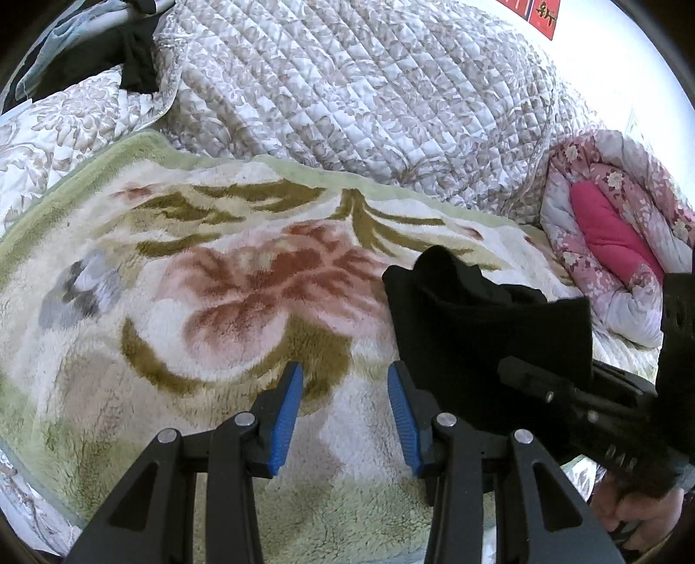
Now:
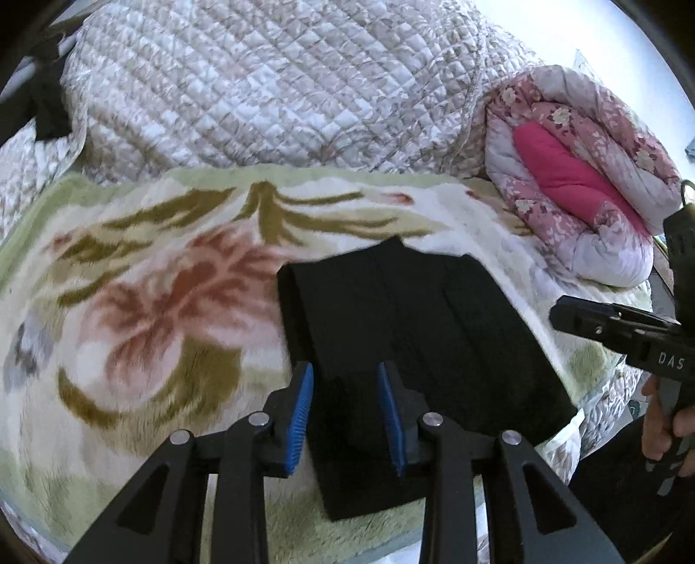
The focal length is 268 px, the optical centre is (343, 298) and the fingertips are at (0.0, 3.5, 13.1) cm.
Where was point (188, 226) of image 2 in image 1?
[281, 213]
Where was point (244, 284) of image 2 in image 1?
[349, 280]
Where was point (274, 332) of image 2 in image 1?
[382, 329]
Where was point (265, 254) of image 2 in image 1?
[364, 256]
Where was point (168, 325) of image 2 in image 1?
[268, 302]
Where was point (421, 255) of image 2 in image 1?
[494, 286]
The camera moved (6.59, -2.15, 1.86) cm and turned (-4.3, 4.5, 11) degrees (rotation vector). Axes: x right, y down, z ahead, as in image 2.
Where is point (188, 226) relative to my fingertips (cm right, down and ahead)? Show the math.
In image 1: (281, 213)
Lens distortion: too large to triangulate
Depth: about 27.2 cm
Right of the camera: about -18.4 cm
Down from the camera: about -8.6 cm
From the fingertips = (right, down, depth) - fingertips = (-18.4, -8.6, 27.2) - (0.0, 3.5, 13.1) = (-18.4, -12.1, 14.1) cm
Would closing now pinch that exact spot? no
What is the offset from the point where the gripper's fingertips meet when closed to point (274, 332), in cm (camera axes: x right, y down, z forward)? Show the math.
In image 1: (382, 329)
Lens distortion: small
Without the rotation = (382, 329) rotated by (4.3, -4.5, -11) degrees = (364, 303)
Shift in x = 364 - 274 = 90 px
Pixels from centre = 364 - 343 = 21 px
Depth = (focal length * move right - pixels from centre * move ahead) / shift = (268 * 6.59 - 21 * 1.86) / 90 = (1766.12 - 39.06) / 90 = 1727.06 / 90 = 19.2 cm
Right of the camera: about -5.1 cm
Down from the camera: about 2.6 cm
From the fingertips = (right, down, depth) - fingertips = (-5.1, 2.6, 19.2) - (0.0, 3.5, 13.1) = (-5.1, -0.9, 6.1) cm
Would closing now pinch that exact spot? no
